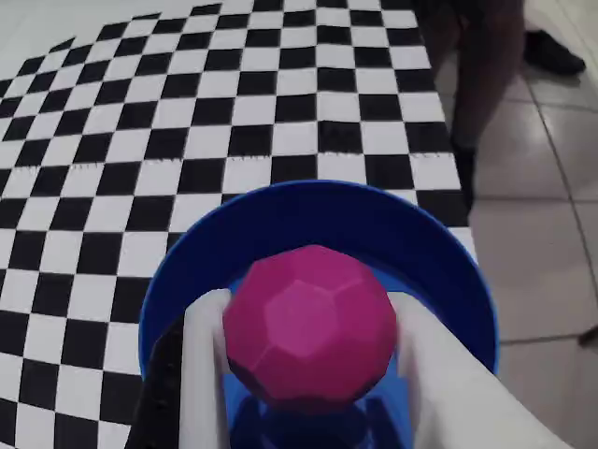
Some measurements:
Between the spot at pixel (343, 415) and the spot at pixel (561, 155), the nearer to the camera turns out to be the spot at pixel (343, 415).
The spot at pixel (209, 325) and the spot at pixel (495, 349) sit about 7.8 cm from each other.
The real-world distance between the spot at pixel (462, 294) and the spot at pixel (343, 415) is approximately 5.7 cm.
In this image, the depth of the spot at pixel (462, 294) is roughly 16.1 cm.
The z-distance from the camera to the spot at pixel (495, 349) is 13.3 cm.
